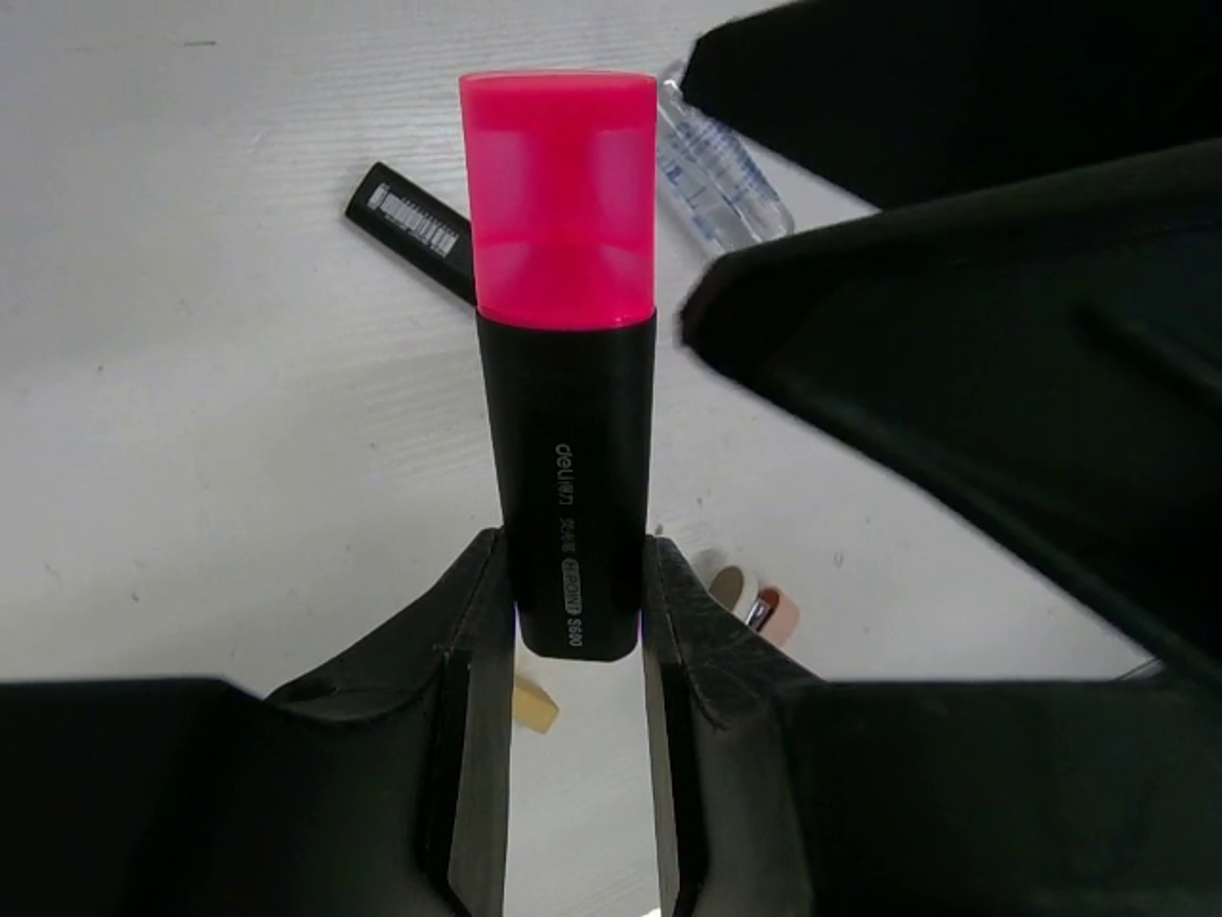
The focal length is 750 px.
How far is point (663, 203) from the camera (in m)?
0.324
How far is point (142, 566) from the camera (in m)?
0.263
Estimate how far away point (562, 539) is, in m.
0.131
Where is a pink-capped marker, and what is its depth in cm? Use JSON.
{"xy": [562, 142], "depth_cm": 9.5}
